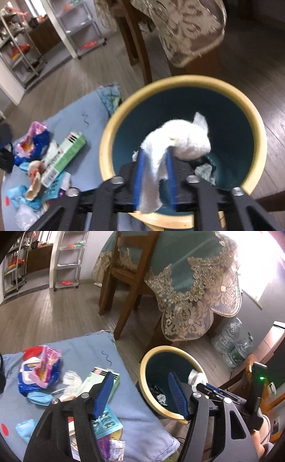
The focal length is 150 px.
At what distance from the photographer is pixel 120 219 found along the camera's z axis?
0.180 meters

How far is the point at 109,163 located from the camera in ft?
0.714

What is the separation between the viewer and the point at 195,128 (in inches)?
5.04

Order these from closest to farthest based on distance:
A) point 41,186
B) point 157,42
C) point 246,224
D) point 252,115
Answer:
point 246,224, point 252,115, point 41,186, point 157,42

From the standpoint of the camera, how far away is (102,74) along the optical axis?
3.172ft

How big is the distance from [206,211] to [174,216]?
0.118 m

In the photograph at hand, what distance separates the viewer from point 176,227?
0.420 feet

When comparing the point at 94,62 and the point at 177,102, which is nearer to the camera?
the point at 177,102

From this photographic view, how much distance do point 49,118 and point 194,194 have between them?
48.7 centimetres

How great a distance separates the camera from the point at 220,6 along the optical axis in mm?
143

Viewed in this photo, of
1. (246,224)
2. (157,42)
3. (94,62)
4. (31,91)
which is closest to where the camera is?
(246,224)

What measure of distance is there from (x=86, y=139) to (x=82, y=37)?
1.511 m

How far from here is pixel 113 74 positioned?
3.002 ft

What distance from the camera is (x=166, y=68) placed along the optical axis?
0.765m

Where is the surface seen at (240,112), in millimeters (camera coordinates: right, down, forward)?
(160, -5, 206)

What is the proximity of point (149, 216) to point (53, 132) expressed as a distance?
1.149 feet

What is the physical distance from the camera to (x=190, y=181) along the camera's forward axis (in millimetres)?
73

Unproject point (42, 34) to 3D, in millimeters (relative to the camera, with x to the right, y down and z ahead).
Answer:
(-2297, -1794, 2408)

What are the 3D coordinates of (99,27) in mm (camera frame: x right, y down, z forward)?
(-479, -939, 1344)

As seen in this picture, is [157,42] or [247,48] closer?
[247,48]

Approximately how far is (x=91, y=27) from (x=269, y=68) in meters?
1.605

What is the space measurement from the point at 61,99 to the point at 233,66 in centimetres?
113.1

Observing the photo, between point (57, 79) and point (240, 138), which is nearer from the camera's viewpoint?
point (240, 138)
